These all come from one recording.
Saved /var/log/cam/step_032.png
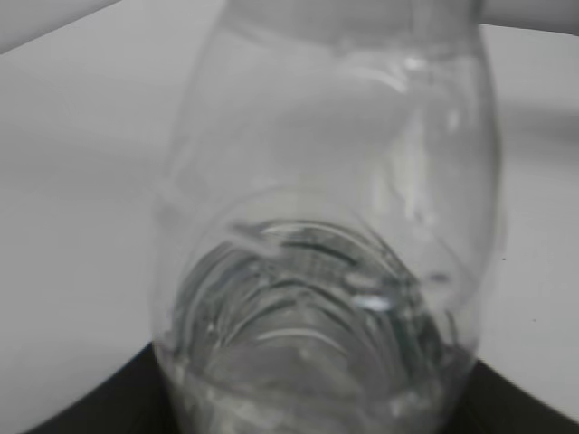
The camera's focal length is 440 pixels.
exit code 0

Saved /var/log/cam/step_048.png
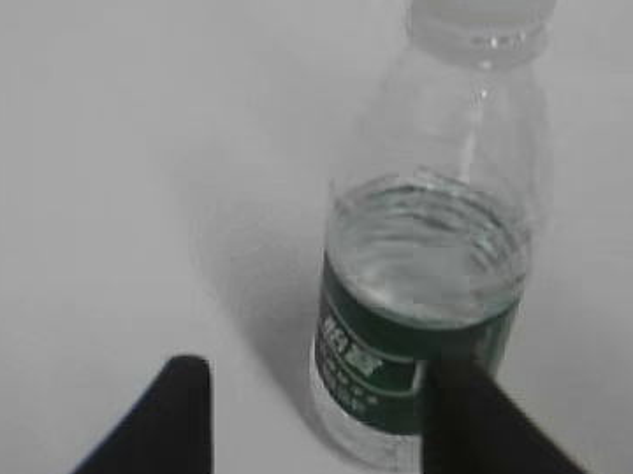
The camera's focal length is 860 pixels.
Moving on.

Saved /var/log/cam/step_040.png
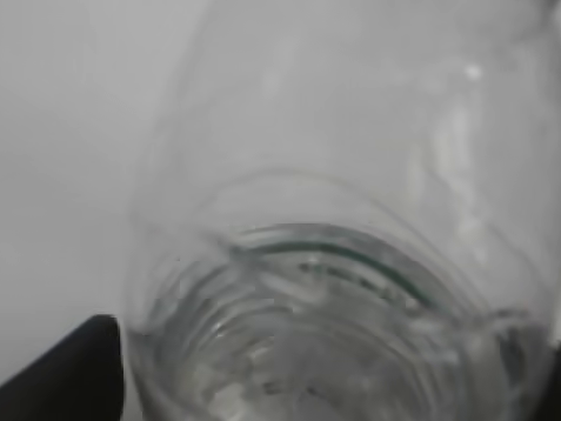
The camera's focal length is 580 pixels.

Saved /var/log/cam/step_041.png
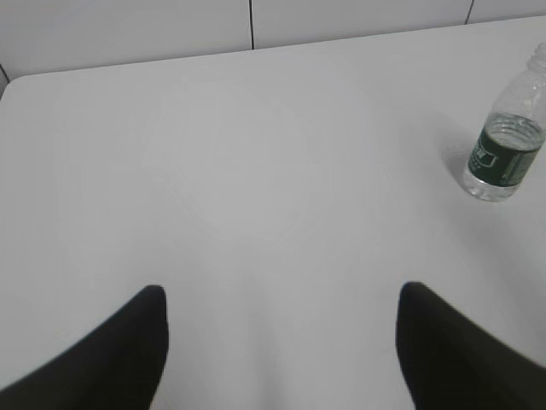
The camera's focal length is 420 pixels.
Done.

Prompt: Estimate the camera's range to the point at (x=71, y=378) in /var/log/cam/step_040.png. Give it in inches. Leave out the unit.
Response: 3.8

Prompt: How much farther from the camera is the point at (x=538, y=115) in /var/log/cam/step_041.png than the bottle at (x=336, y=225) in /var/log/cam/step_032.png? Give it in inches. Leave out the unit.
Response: 5.4

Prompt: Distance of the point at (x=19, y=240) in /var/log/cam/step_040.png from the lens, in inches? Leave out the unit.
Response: 8.9

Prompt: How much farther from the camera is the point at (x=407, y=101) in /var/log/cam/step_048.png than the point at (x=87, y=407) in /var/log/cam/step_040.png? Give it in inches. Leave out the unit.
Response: 4.4

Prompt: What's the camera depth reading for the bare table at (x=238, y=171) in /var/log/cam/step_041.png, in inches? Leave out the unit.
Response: 21.1

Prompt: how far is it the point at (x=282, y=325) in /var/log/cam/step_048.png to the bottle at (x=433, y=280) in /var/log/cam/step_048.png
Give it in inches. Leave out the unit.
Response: 4.6

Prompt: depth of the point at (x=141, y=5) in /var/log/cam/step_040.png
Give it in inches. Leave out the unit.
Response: 14.1

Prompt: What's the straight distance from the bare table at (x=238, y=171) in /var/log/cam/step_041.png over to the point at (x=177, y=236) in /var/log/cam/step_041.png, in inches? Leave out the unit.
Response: 4.7

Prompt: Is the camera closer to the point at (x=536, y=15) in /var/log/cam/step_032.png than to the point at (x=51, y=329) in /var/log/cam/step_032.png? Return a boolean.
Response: false

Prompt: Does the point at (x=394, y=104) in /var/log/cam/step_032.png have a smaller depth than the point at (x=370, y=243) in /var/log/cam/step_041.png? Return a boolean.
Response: true

